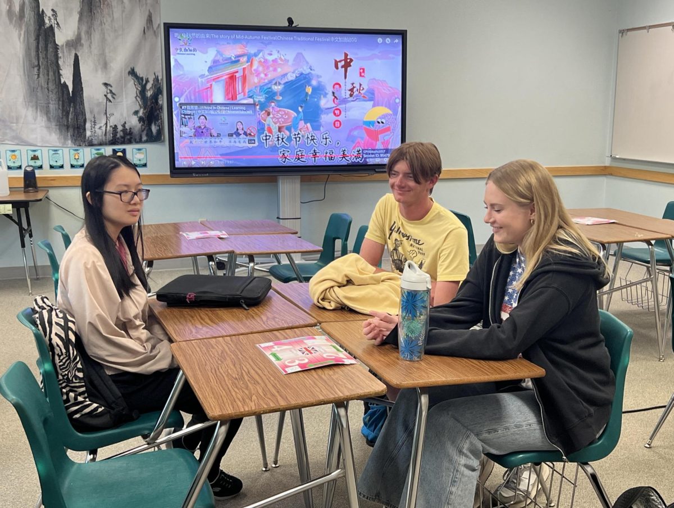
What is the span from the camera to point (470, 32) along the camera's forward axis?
614 centimetres

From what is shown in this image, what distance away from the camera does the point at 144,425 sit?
6.13 ft

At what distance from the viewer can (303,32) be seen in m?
5.39

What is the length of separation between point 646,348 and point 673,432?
1143 mm

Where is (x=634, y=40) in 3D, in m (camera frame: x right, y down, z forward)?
(2.80, -2.01, 6.29)

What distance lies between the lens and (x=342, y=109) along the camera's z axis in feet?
18.4

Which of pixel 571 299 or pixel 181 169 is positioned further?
pixel 181 169

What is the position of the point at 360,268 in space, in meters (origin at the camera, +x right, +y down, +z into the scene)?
(0.08, 0.05, 2.20)

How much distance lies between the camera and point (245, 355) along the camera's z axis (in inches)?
66.9

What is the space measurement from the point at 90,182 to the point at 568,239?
1.43m

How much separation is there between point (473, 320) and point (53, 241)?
14.6ft

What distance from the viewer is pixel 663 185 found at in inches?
236

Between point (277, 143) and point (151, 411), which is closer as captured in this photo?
point (151, 411)

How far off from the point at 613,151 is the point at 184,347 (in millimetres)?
5980

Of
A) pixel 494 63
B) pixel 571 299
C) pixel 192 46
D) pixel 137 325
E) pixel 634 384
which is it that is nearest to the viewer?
pixel 571 299

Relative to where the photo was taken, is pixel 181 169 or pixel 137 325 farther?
pixel 181 169

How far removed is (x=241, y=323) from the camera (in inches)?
79.4

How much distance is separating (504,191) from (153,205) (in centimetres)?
439

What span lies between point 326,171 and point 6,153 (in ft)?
8.31

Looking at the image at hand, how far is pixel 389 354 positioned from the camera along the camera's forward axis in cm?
171

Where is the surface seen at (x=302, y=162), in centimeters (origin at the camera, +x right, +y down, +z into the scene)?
(-29, -76, 558)

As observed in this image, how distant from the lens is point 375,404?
232 cm

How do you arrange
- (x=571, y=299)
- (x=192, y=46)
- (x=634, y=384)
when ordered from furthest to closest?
(x=192, y=46), (x=634, y=384), (x=571, y=299)
